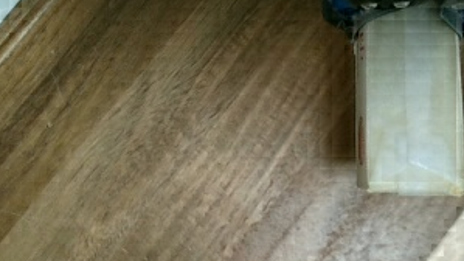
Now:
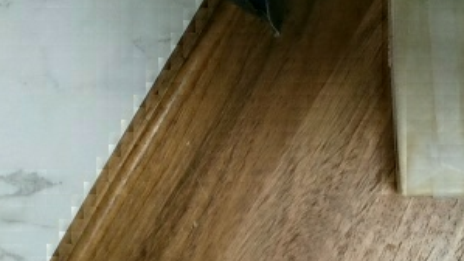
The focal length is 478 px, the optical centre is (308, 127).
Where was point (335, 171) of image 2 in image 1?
[183, 97]
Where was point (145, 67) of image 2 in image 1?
out of view
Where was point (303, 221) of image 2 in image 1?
[148, 135]
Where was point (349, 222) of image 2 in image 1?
[189, 142]
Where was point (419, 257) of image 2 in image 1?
[241, 176]
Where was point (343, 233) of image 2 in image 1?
[182, 150]
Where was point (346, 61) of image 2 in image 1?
[207, 3]
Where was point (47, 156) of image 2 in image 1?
out of view
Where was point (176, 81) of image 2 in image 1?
out of view
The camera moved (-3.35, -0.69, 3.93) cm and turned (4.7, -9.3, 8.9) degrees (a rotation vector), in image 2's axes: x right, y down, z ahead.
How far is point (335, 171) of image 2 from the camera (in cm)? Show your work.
In image 1: (183, 97)
Lens distortion: small
Without the rotation = (183, 97) rotated by (-4.7, 9.3, -8.9) degrees = (263, 150)
Shift in x = 263 - 335 = -72 px
Pixels from centre = 263 - 308 = -45 px
Depth = (focal length * move right - pixels from centre * move ahead) / shift = (478 * (-3.35) - (-45) * 3.93) / (-72) = (-1601.3 - (-176.85)) / (-72) = -1424.45 / (-72) = 19.8 cm
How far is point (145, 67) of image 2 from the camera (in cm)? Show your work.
In image 1: out of view, so can't triangulate
Depth ~ 23.2 cm
